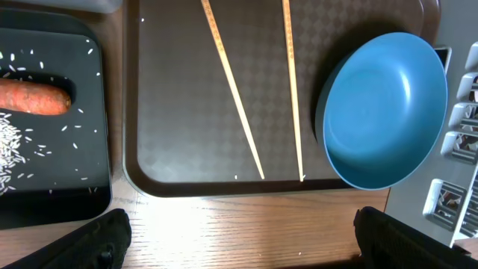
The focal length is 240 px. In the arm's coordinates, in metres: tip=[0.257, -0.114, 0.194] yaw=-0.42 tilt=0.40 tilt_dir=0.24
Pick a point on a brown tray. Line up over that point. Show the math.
Brown tray: at (187, 152)
Where the gripper would land: (185, 128)
Offset right in the picture ≈ 0.001 m
Offset up in the picture ≈ -0.028 m
Picture right, in the arm's axes = (cos(yaw), sin(yaw)) = (cos(-0.42), sin(-0.42)) = (0.913, -0.408)
Picture up, in the arm's axes = (-sin(yaw), cos(yaw)) = (0.408, 0.913)
Move = offset right · picture right + offset up · picture up = 0.001 · (0.913, -0.408) + (-0.028) · (0.408, 0.913) = (-0.011, -0.026) m
Target = tip + move = (0.257, -0.114) + (-0.011, -0.026) = (0.246, -0.140) m
Distance to move = √((-0.011)² + (-0.026)²) = 0.028 m
Already lined up (within 0.02 m)? 0.028 ≥ 0.02, so no
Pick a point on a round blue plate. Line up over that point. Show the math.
Round blue plate: at (384, 116)
Where the gripper would land: (185, 128)
Offset right in the picture ≈ 0.291 m
Offset up in the picture ≈ 0.007 m
Picture right, in the arm's axes = (cos(yaw), sin(yaw)) = (cos(-0.42), sin(-0.42)) = (0.913, -0.408)
Picture up, in the arm's axes = (-sin(yaw), cos(yaw)) = (0.408, 0.913)
Move = offset right · picture right + offset up · picture up = 0.291 · (0.913, -0.408) + 0.007 · (0.408, 0.913) = (0.269, -0.112) m
Target = tip + move = (0.257, -0.114) + (0.269, -0.112) = (0.526, -0.226) m
Distance to move = √(0.269² + (-0.112)²) = 0.291 m
Already lined up (within 0.02 m)? 0.291 ≥ 0.02, so no
